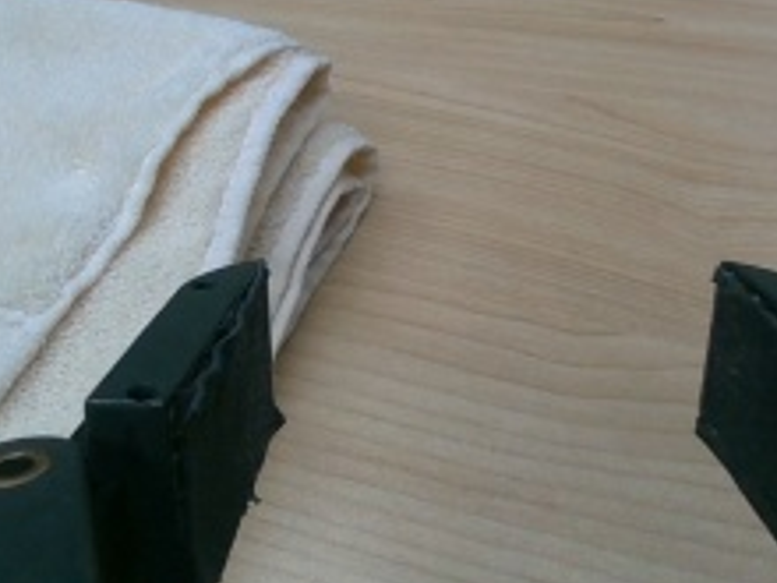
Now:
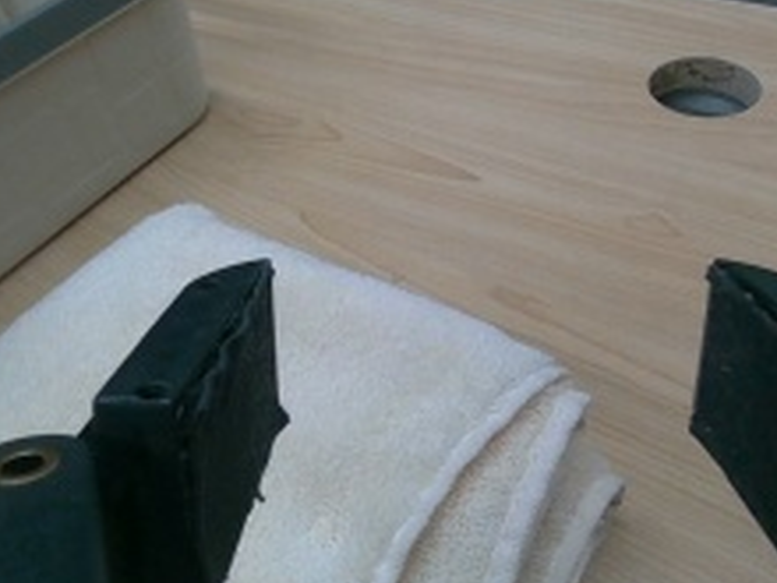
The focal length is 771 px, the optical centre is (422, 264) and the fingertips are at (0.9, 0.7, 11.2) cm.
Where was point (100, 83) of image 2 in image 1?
out of view
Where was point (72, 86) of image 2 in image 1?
out of view
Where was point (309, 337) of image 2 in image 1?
[57, 43]
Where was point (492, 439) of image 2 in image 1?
[229, 86]
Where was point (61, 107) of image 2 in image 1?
out of view
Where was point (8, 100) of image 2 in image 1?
out of view
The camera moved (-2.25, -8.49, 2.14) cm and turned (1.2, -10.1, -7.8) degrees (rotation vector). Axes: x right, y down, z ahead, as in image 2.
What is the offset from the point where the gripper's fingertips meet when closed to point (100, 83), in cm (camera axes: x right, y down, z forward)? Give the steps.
Match in image 1: out of view, so can't triangulate
Depth ≈ 30.8 cm
Right of the camera = (x - centre x) · depth / focal length = (100 - 422) · 30.8 / 771 = -12.9 cm
Down from the camera = (y - centre y) · depth / focal length = (83 - 264) · 30.8 / 771 = -7.2 cm
Offset = (right, down, depth) - fingertips = (-12.9, -7.2, 30.8) - (0.9, 0.7, 11.2) = (-13.8, -7.9, 19.6) cm
Would the fingertips close on that exact spot? no
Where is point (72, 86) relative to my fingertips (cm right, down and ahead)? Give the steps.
Match in image 1: out of view, so can't triangulate
Depth ≈ 29.7 cm
Right of the camera = (x - centre x) · depth / focal length = (72 - 422) · 29.7 / 771 = -13.5 cm
Down from the camera = (y - centre y) · depth / focal length = (86 - 264) · 29.7 / 771 = -6.9 cm
Offset = (right, down, depth) - fingertips = (-13.5, -6.9, 29.7) - (0.9, 0.7, 11.2) = (-14.4, -7.6, 18.5) cm
Would the fingertips close on that exact spot? no
